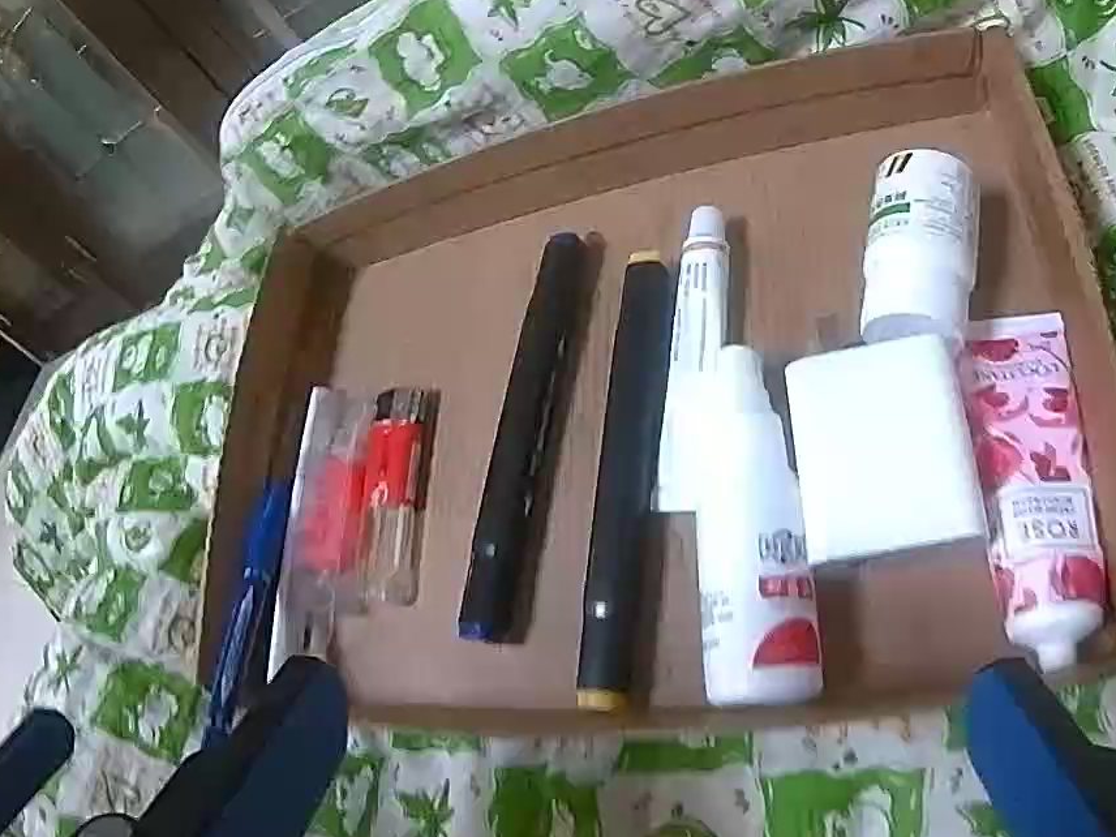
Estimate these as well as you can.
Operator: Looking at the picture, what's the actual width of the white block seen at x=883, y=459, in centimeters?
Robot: 4
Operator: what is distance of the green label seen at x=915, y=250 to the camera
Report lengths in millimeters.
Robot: 206
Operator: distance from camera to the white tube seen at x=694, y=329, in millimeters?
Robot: 246
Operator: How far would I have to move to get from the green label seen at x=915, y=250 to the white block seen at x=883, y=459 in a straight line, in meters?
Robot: 0.06
